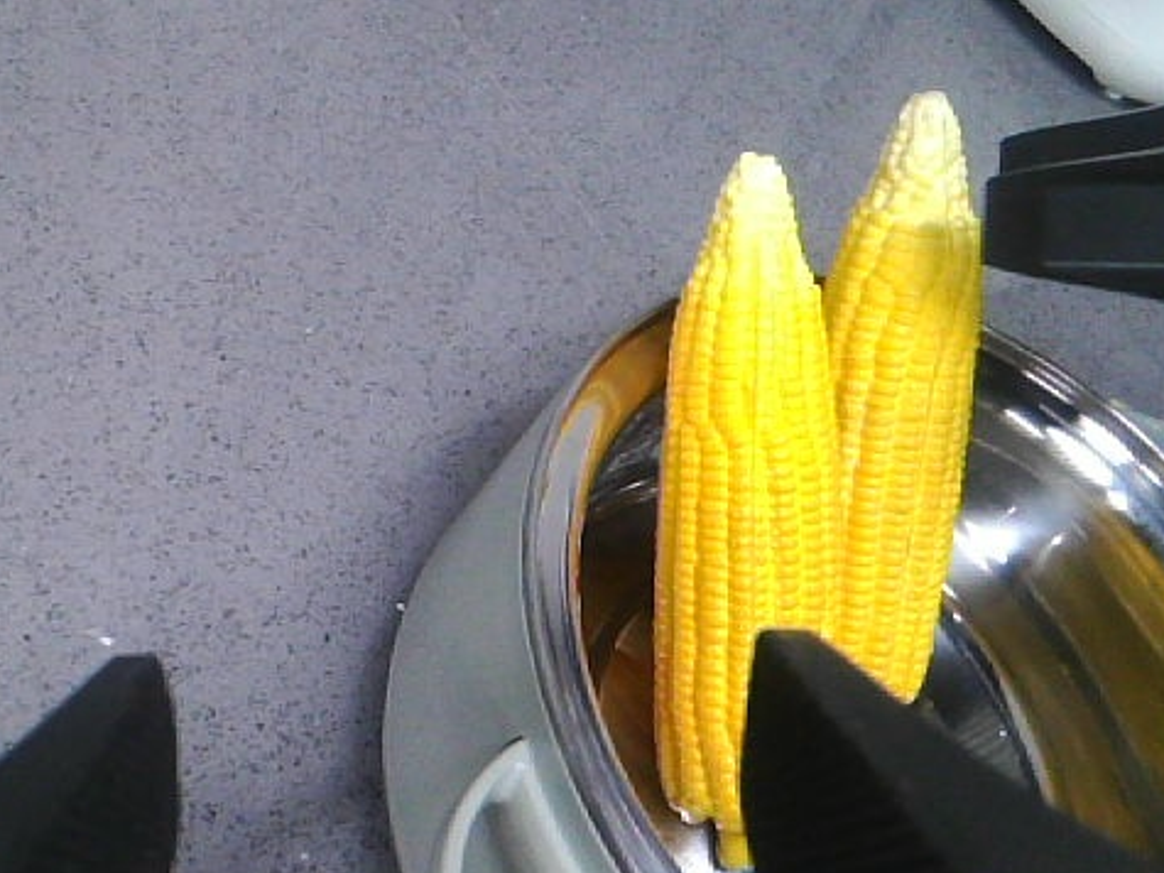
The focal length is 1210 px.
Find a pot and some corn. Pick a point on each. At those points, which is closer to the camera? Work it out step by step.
Pot: at (1101, 638), depth ≈ 38.7 cm
Corn: at (746, 523), depth ≈ 31.5 cm
Depths: 31.5 < 38.7
Closer to the camera: corn
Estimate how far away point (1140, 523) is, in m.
0.375
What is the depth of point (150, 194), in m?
0.487
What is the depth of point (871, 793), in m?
0.090
